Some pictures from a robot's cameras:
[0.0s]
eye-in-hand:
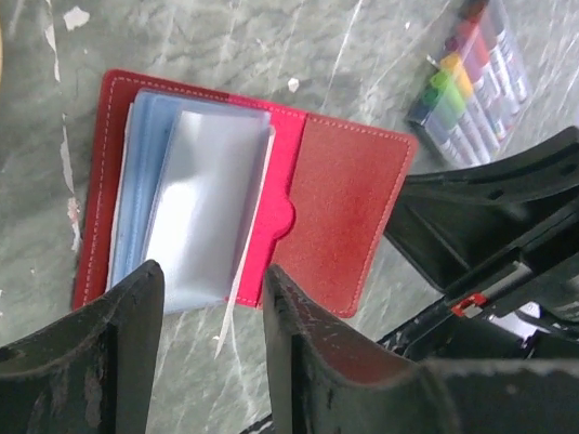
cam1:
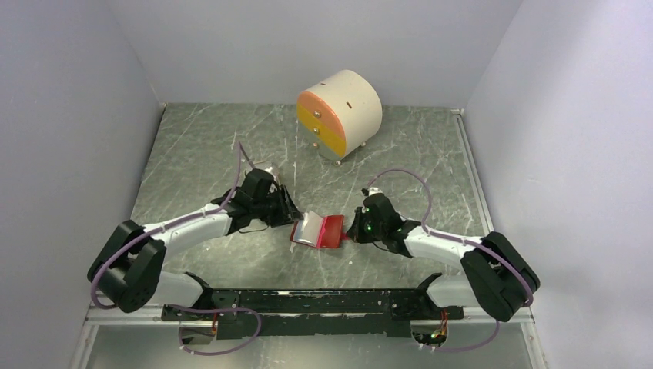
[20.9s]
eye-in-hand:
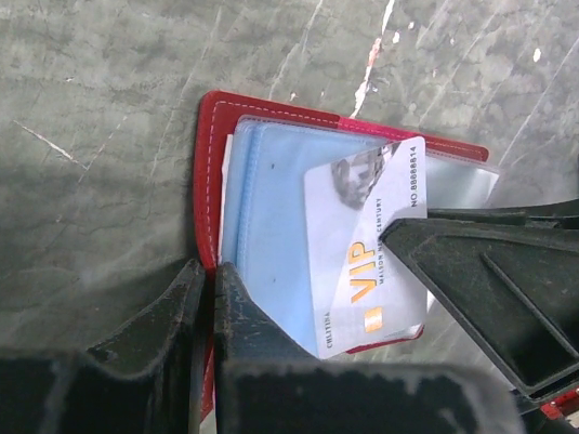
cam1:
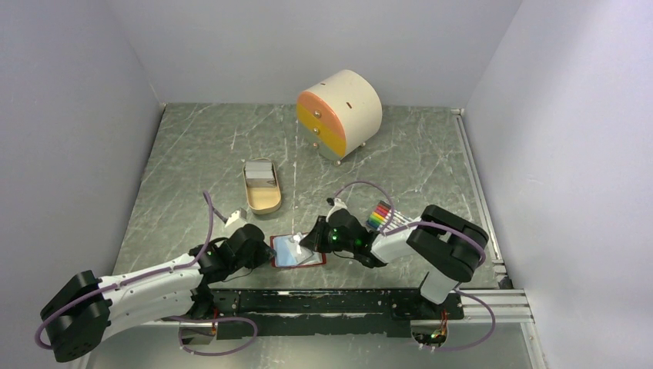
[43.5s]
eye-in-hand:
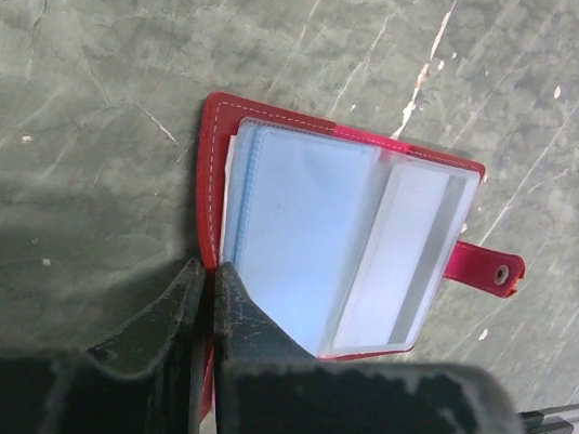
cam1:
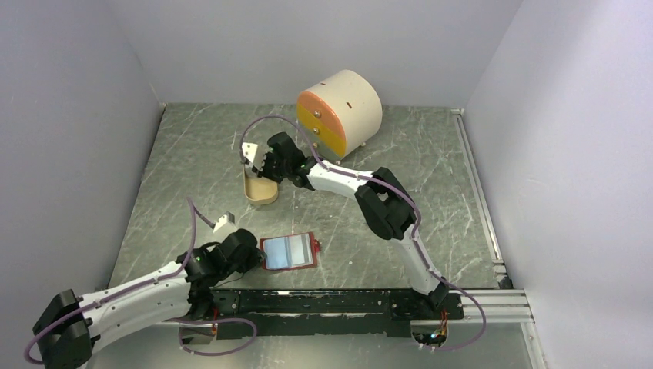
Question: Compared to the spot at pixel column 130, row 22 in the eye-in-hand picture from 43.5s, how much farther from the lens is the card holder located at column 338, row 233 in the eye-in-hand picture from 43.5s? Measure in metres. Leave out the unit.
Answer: 0.07

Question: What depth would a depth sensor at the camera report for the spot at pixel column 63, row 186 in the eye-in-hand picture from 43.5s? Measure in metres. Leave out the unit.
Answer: 0.12

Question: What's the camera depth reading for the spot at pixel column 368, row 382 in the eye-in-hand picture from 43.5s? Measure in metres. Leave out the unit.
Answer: 0.03

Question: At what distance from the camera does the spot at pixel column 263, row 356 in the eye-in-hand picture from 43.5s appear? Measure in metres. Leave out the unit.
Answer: 0.08

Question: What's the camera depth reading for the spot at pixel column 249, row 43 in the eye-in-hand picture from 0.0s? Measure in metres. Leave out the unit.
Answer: 0.21

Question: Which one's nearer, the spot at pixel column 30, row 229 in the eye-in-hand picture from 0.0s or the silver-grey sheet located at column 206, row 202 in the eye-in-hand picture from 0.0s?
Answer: spot at pixel column 30, row 229 in the eye-in-hand picture from 0.0s

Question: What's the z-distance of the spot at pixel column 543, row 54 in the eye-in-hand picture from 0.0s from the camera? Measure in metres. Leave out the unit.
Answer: 0.46

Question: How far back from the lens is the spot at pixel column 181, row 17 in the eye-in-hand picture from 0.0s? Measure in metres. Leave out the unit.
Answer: 0.18

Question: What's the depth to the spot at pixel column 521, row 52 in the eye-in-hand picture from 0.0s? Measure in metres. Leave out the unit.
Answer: 0.42

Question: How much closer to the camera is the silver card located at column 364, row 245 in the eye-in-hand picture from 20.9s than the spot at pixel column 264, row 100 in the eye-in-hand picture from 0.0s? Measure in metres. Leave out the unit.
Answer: 0.04

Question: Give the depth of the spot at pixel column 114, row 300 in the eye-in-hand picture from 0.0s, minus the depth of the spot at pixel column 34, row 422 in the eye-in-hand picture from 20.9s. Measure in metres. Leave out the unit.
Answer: 0.07

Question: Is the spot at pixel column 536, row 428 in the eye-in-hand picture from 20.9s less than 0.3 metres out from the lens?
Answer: No.

